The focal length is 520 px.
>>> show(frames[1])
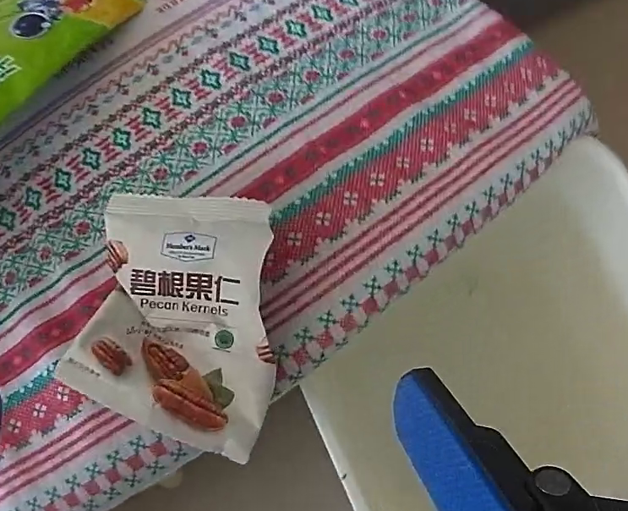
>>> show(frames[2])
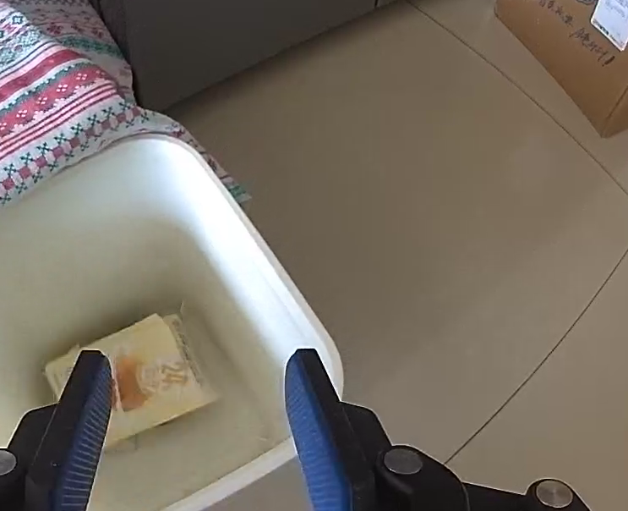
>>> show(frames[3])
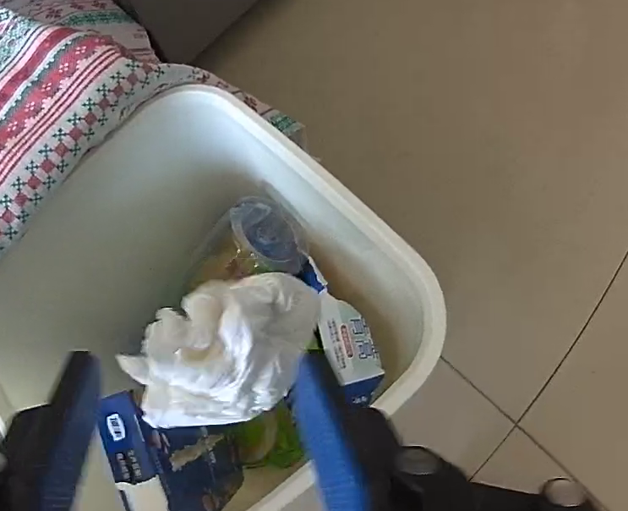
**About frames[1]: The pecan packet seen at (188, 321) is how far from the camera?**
That's 18.9 centimetres.

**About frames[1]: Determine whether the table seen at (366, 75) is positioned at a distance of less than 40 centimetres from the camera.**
yes

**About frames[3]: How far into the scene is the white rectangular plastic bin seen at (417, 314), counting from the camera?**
It's roughly 25.1 centimetres from the lens.

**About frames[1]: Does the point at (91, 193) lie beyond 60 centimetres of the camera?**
no

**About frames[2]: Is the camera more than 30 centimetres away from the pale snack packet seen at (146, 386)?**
yes

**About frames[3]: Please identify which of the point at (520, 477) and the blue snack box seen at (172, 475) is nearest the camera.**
The blue snack box seen at (172, 475), I think.

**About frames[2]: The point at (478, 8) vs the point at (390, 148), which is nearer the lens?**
The nearer one is the point at (390, 148).

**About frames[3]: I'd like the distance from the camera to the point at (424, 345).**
Somewhere near 23.3 centimetres.

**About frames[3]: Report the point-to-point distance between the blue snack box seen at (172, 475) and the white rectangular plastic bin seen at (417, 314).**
I'd say 15.1 centimetres.

